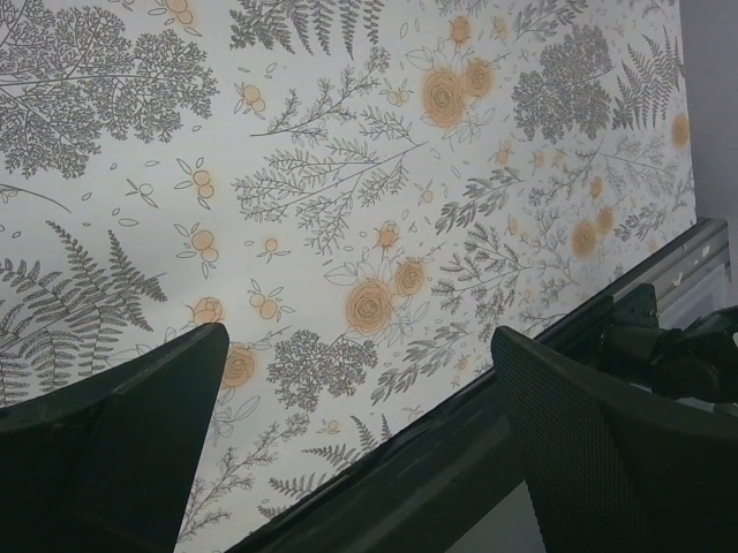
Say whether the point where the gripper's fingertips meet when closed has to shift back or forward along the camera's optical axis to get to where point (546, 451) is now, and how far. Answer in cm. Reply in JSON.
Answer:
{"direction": "back", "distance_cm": 4.4}

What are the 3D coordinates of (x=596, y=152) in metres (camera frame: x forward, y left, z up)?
(0.453, -0.239, 0.130)

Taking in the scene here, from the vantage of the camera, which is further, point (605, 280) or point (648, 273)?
point (648, 273)

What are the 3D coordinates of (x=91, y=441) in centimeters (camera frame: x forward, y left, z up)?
(7.7, 4.6, -2.8)

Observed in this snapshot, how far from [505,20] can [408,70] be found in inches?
4.51

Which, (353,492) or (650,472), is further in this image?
(353,492)

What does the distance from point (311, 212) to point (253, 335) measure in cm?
9.0

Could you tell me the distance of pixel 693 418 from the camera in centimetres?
7.4

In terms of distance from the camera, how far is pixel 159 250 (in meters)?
0.258

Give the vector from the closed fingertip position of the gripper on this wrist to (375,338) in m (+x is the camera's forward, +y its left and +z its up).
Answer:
(0.191, -0.013, -0.025)

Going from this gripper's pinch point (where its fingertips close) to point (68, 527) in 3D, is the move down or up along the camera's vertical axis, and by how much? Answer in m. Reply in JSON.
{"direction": "down", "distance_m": 0.022}

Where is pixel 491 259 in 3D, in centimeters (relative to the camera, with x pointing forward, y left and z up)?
(39.4, -11.5, 1.8)

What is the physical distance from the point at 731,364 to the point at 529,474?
14.28 inches

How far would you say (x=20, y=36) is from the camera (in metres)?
0.216

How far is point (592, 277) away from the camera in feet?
1.551

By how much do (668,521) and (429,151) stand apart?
0.313 meters

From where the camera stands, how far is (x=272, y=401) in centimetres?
30.4

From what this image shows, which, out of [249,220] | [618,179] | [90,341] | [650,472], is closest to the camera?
[650,472]

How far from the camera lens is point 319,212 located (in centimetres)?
30.6

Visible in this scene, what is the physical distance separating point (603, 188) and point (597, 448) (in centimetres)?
45.4

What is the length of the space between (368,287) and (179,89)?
176mm

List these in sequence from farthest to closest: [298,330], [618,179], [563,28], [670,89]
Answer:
1. [670,89]
2. [618,179]
3. [563,28]
4. [298,330]

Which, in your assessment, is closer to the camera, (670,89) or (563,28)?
(563,28)

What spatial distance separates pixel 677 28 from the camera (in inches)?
19.90

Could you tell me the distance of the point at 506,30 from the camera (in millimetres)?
374

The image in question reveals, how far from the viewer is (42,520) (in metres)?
0.067

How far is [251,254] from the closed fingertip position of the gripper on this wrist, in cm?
15.6
